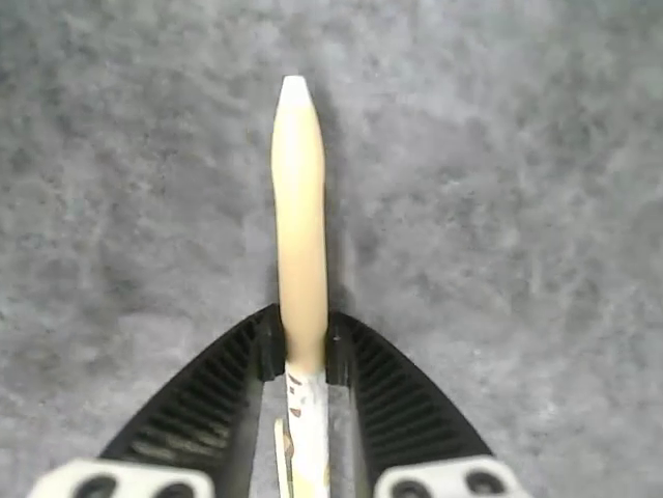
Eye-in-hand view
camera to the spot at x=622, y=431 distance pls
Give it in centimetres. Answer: Estimated at 13.3 centimetres.
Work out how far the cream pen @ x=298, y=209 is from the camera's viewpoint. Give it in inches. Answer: Depth: 3.9 inches.
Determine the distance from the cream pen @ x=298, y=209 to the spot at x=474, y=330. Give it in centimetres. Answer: I get 5.6 centimetres.
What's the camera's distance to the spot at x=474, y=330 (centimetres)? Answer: Its depth is about 12.0 centimetres.
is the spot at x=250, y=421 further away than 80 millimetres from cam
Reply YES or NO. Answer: YES
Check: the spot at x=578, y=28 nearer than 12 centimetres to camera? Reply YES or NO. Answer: YES
